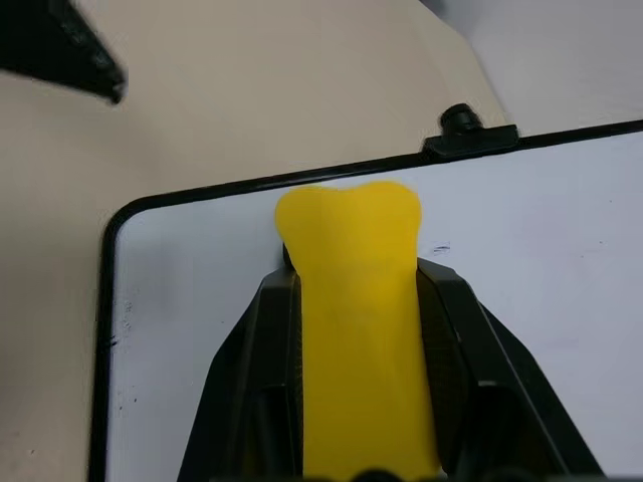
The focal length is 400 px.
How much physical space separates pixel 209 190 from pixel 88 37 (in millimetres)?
55

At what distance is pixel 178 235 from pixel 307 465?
0.228 ft

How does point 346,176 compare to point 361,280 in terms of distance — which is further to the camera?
point 346,176

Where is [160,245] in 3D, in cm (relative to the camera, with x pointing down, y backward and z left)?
(0.1, -11.2, 4.4)

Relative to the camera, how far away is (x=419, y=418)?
0.08 meters

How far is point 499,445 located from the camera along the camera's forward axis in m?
0.06

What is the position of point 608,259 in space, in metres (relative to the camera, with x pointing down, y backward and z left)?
(0.005, -0.113, -0.084)

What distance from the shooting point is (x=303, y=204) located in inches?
4.00

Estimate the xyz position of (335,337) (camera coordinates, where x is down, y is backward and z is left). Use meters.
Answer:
(0.021, -0.086, -0.004)

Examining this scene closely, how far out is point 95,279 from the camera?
0.384 ft

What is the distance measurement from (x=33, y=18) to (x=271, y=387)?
0.227 feet

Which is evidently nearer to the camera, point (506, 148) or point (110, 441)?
point (110, 441)

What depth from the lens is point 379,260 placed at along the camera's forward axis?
93 millimetres

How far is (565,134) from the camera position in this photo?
0.13m

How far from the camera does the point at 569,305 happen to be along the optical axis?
0.352 feet

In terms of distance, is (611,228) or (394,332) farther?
(611,228)

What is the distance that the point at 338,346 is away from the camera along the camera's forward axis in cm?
8.5

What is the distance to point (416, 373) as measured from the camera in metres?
0.08

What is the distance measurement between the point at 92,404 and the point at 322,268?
6.6 centimetres

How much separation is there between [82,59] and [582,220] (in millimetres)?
133

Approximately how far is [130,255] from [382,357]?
0.243 ft
